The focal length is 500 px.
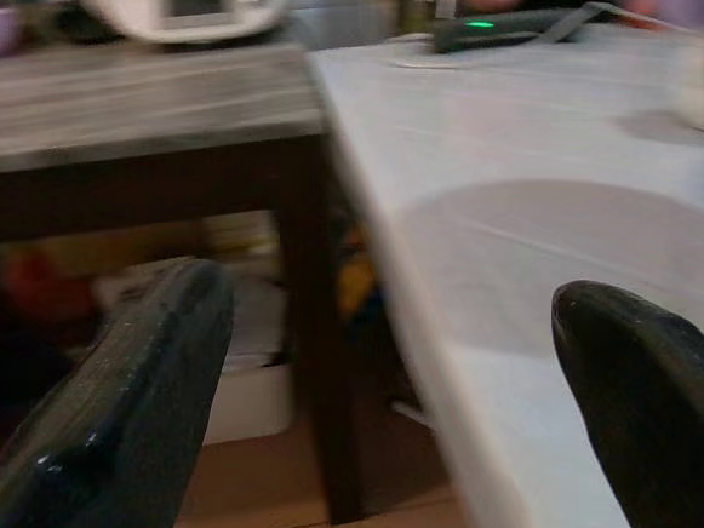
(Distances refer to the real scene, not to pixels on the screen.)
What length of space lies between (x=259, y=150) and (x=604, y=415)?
385 mm

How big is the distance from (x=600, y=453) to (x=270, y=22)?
30.05 inches

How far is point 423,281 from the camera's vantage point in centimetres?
21.0

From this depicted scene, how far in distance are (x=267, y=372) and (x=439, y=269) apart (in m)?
0.718

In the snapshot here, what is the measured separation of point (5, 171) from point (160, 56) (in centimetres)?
38.6

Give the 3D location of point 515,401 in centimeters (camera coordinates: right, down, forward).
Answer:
(4.8, 4.1, 14.4)

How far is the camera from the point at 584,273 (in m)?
0.196

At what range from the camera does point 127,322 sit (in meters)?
0.074

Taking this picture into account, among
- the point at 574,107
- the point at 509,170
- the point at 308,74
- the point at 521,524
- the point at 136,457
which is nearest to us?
the point at 136,457

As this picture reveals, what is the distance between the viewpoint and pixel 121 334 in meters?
0.071

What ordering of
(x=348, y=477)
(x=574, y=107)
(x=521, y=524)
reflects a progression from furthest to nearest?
(x=348, y=477)
(x=574, y=107)
(x=521, y=524)

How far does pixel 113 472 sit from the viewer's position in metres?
0.057

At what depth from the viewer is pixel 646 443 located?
0.071 metres

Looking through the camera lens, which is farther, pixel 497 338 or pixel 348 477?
pixel 348 477

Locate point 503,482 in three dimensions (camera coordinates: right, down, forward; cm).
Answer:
(4.2, 6.0, 13.5)

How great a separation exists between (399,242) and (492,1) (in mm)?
543

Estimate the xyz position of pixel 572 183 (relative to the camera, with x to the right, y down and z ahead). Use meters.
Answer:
(0.120, -0.044, 0.265)

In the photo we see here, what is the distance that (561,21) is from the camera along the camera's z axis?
59.5cm

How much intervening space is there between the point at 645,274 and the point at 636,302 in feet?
0.421

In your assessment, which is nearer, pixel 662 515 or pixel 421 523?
pixel 662 515

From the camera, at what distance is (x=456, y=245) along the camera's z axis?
0.221 metres

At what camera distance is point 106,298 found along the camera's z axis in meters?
1.001

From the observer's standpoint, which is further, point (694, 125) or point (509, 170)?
point (694, 125)
